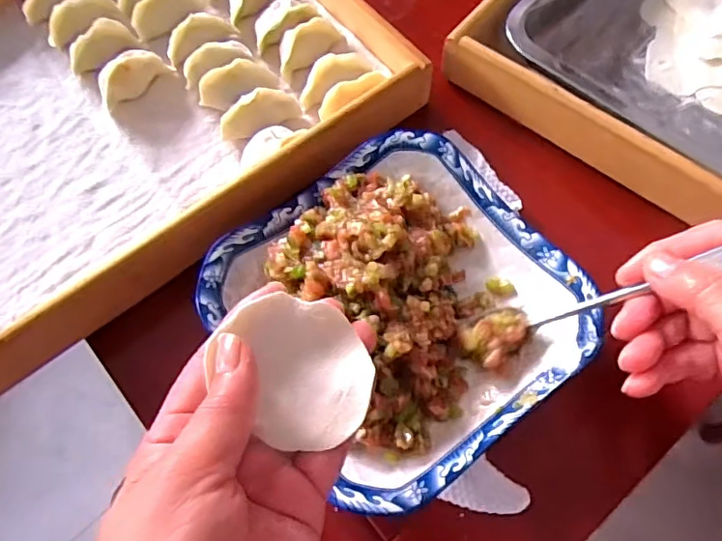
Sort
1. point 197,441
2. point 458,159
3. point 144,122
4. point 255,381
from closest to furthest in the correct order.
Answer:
point 197,441
point 255,381
point 458,159
point 144,122

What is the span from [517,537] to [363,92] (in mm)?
282

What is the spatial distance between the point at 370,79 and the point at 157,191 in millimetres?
164

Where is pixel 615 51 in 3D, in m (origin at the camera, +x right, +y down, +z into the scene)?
(0.184, -0.158, 0.403)

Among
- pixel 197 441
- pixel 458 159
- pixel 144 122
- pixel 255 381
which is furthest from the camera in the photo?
pixel 144 122

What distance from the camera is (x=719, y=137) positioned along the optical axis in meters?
0.376

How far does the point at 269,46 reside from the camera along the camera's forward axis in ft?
1.375

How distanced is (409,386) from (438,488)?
0.055 metres

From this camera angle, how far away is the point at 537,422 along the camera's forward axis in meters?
0.309

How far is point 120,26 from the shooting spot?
1.360ft

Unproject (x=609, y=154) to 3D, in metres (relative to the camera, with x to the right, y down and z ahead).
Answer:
(0.161, -0.076, 0.362)

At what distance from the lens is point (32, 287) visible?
36.4 cm

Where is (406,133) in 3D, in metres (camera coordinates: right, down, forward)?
(0.029, -0.086, 0.352)

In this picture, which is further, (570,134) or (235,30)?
(235,30)

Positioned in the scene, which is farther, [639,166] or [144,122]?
[144,122]

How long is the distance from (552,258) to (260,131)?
20.4cm

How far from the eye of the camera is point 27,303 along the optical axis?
0.361 meters

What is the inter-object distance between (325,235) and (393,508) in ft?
0.491

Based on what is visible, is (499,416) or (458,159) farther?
(458,159)

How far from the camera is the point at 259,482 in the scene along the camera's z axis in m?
0.219

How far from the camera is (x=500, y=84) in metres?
0.375

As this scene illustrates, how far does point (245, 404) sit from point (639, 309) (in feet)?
0.624

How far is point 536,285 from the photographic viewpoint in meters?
0.325
